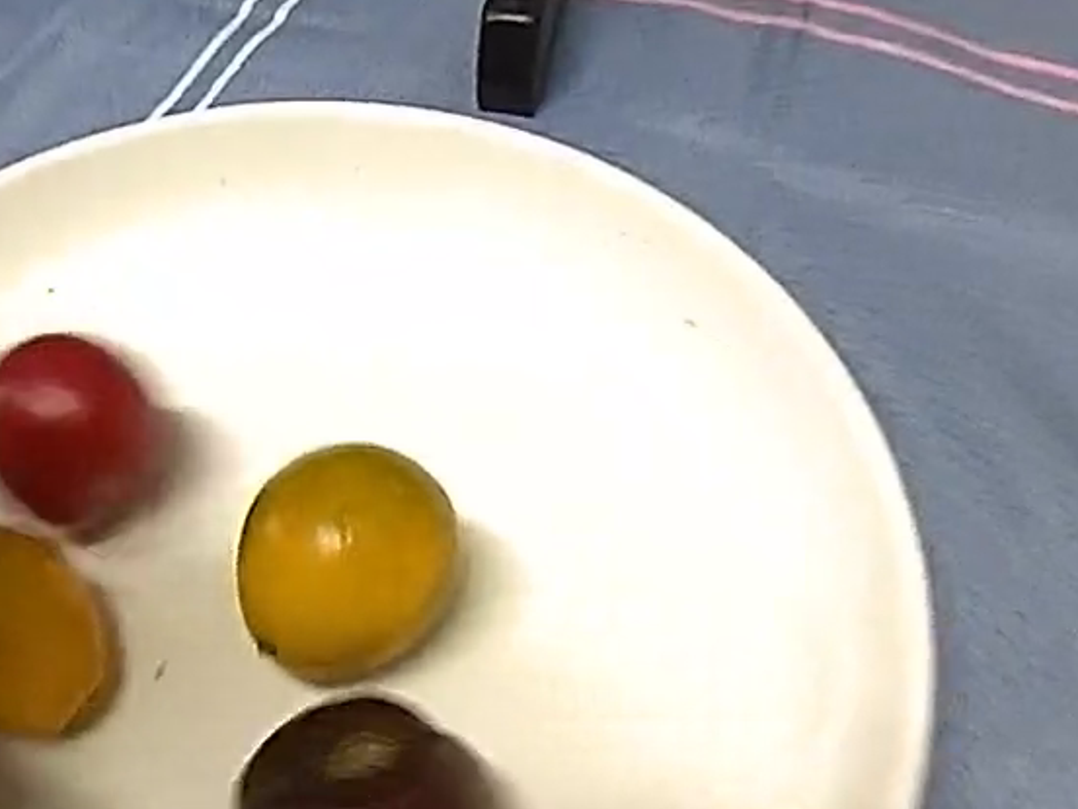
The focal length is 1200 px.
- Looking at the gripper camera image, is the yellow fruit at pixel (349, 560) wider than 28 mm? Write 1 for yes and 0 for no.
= 1
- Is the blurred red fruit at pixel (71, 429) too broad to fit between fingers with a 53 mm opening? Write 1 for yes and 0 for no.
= 0
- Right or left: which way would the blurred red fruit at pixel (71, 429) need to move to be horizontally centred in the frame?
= right
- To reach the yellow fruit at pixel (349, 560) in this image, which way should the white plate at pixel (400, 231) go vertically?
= down
